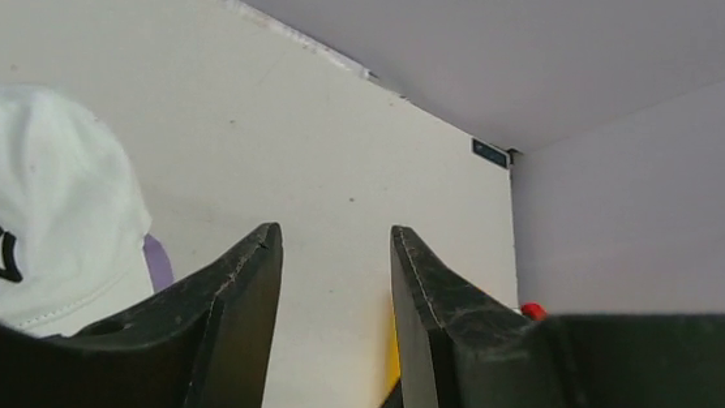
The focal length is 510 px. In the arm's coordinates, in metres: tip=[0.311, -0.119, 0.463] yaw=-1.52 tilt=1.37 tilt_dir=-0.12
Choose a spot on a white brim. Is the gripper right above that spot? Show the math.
White brim: at (131, 288)
Spot straight below the gripper: (40, 350)
Error right in the image ~ 0.005 m
Error up in the image ~ 0.021 m
Image right, in the arm's axes = (cos(yaw), sin(yaw)) = (cos(-1.52), sin(-1.52)) = (0.051, -0.999)
Image up, in the arm's axes = (-sin(yaw), cos(yaw)) = (0.999, 0.051)
Move = error right * image right + error up * image up = 0.005 * (0.051, -0.999) + 0.021 * (0.999, 0.051) = (0.021, -0.004) m
Goal = tip + move = (0.311, -0.119) + (0.021, -0.004) = (0.332, -0.123) m
Length of the move = sqrt(0.021**2 + (-0.004)**2) = 0.021 m
Lined up (within 0.02 m)? 0.021 >= 0.02, so no
